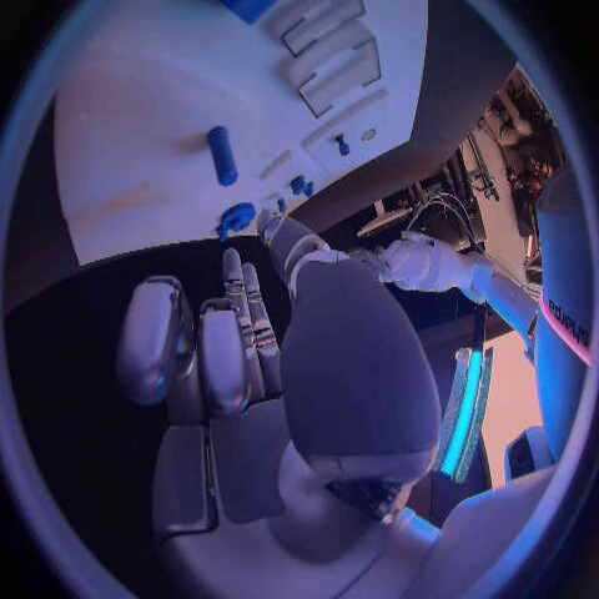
Q1. Depth reading at point (181, 253)? Use cm. Roughly is fine.
A1. 25

Q2. From this vantage point, how far off is point (387, 152)? Use cm. Roughly is fine.
A2. 24

Q3. Could you estimate how far point (275, 139) is from the camera? Use cm. Roughly is fine.
A3. 14

